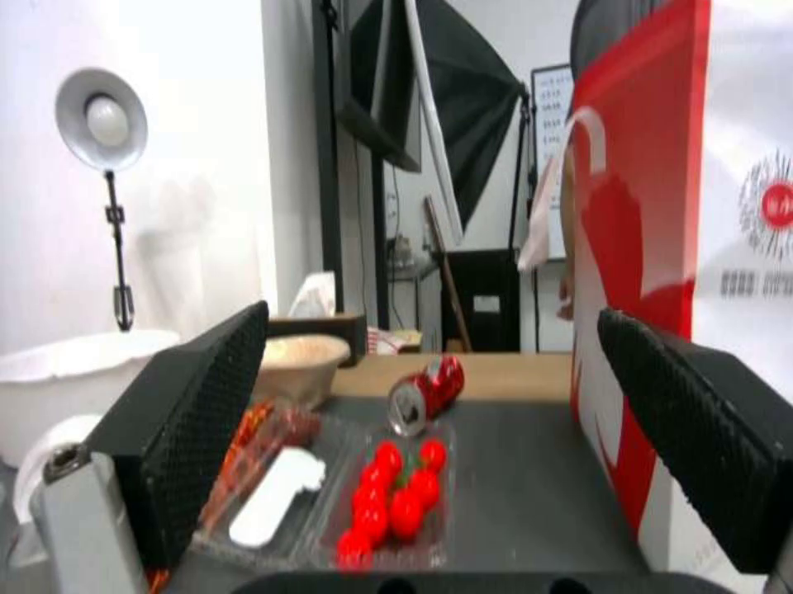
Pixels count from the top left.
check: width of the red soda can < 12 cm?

yes

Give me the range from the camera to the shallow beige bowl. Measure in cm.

In this image, the depth of the shallow beige bowl is roughly 54.5 cm.

